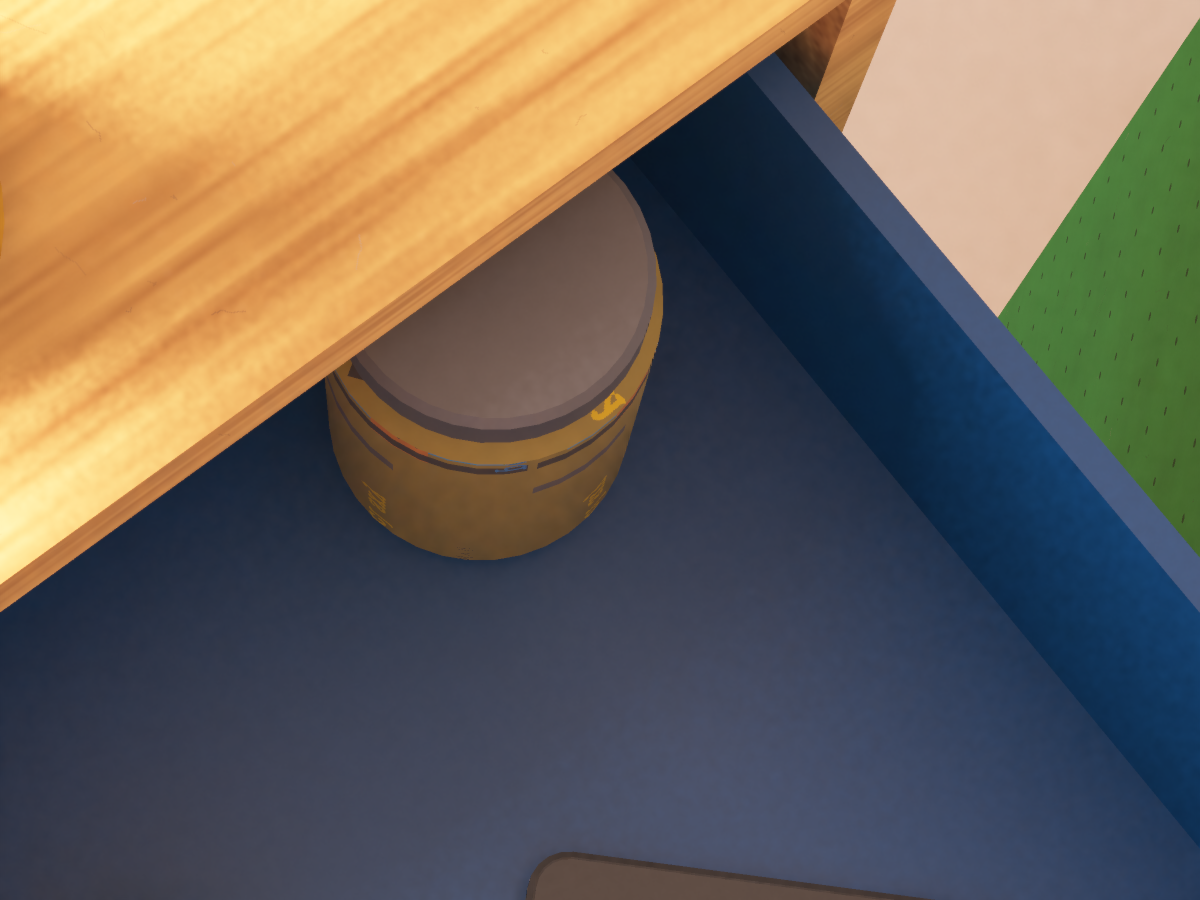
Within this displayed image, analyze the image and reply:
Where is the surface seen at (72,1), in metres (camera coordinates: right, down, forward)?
(-0.107, -0.091, 0.580)

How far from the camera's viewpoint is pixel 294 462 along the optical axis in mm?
724

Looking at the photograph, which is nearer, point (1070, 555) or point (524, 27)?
point (524, 27)

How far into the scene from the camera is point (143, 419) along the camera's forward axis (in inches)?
22.01

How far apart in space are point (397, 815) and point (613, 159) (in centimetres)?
19.4

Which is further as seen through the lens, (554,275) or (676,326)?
(676,326)

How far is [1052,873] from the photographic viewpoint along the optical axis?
2.330 feet

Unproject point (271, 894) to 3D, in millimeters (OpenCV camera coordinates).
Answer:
(-80, 108, 696)

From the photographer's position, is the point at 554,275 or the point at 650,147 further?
the point at 650,147

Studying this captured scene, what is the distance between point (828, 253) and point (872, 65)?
5.001 ft

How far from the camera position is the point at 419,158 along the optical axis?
577 mm

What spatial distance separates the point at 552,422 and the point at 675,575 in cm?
12.3

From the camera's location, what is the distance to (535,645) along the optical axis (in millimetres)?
716

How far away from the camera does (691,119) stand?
2.262ft

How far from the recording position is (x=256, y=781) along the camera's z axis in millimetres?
703

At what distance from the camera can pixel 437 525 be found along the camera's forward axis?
68.4cm

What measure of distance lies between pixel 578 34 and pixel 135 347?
0.365ft
